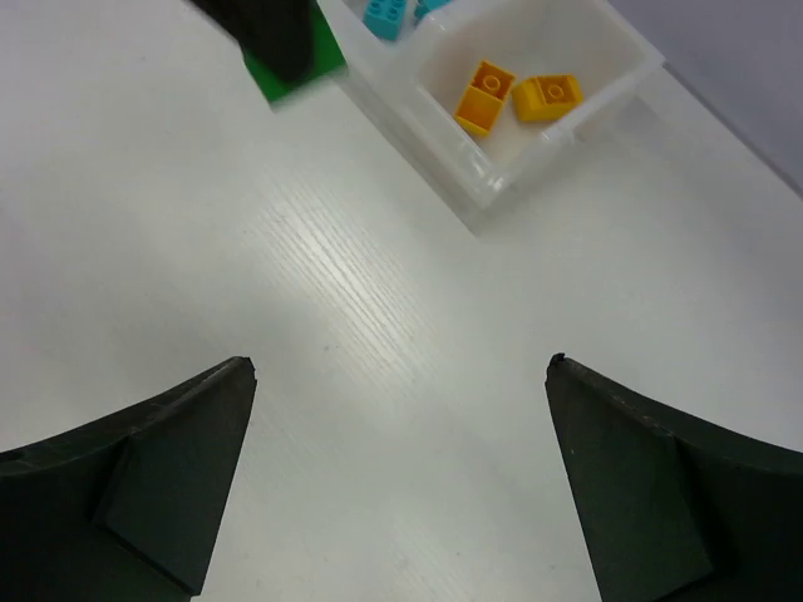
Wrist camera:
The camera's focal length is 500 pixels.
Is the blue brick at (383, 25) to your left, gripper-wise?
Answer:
Yes.
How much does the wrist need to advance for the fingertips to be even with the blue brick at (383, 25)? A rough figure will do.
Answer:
About 37 cm.
